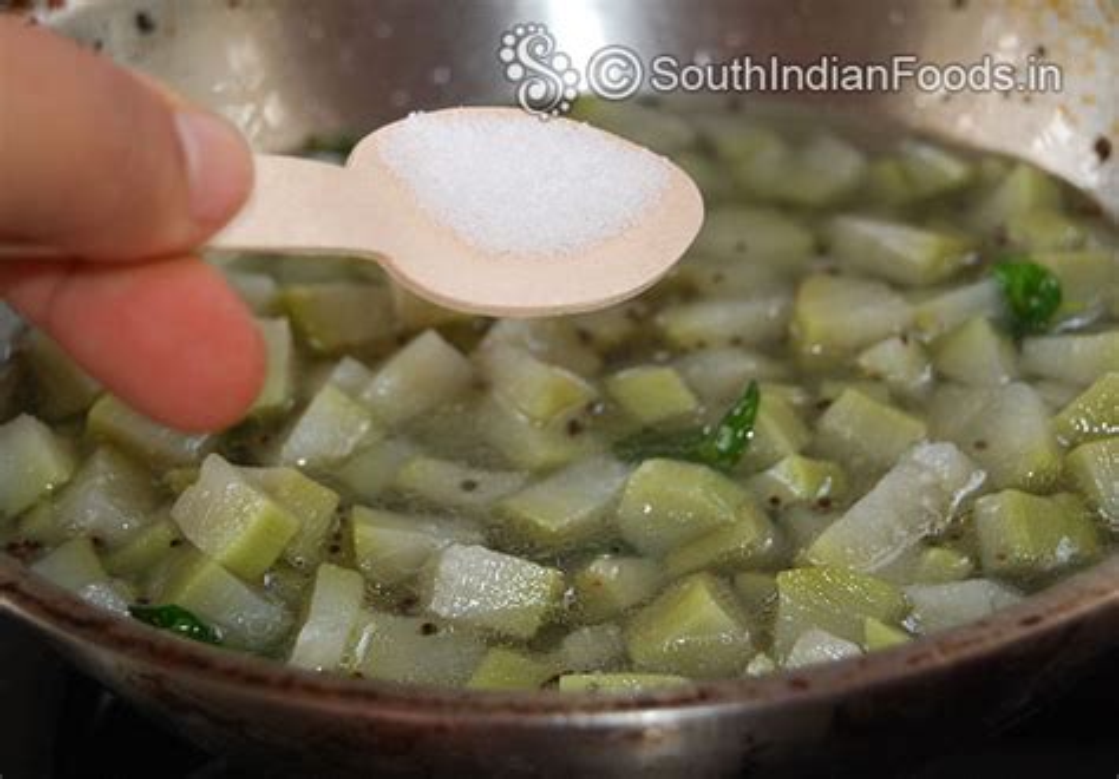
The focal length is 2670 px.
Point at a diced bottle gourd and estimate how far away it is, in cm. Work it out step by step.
Location: (234, 520)
Endpoints: (192, 487), (279, 555)
Apparent size = sqrt((279 - 192)**2 + (555 - 487)**2) = 110 px
Actual size ~ 1.6 cm
Distance = focal length * actual size / apparent size = 2670 * 1.6 / 110 = 38.8 cm
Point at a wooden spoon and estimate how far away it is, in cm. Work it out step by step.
Location: (442, 251)
Endpoints: (244, 208), (673, 260)
Apparent size = sqrt((673 - 244)**2 + (260 - 208)**2) = 432 px
Actual size ~ 5.7 cm
Distance = focal length * actual size / apparent size = 2670 * 5.7 / 432 = 35.2 cm
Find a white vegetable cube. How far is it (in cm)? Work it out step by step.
Location: (900, 508)
Endpoints: (815, 563), (969, 459)
Apparent size = sqrt((969 - 815)**2 + (563 - 459)**2) = 186 px
Actual size ~ 2.7 cm
Distance = focal length * actual size / apparent size = 2670 * 2.7 / 186 = 38.8 cm
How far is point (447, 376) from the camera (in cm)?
41.7
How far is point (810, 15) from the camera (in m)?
0.478
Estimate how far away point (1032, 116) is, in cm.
46.5
